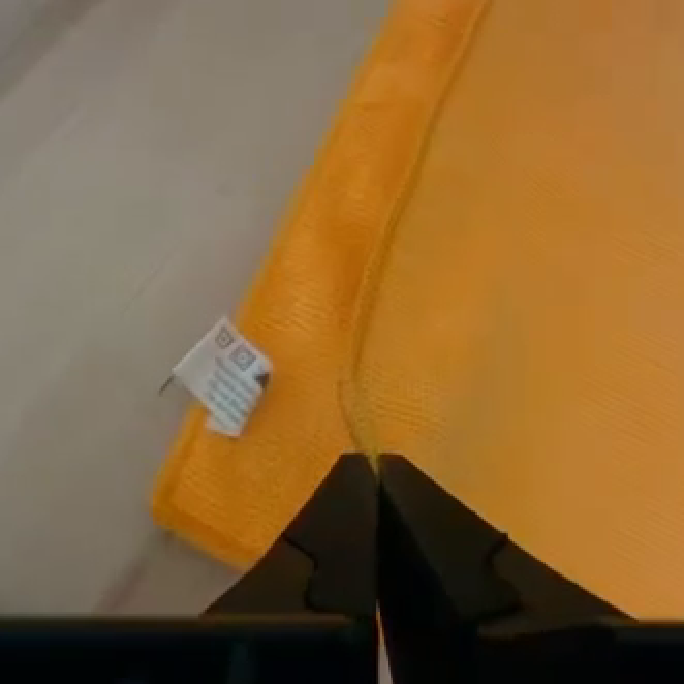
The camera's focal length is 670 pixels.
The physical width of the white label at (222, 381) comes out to 0.024 metres.
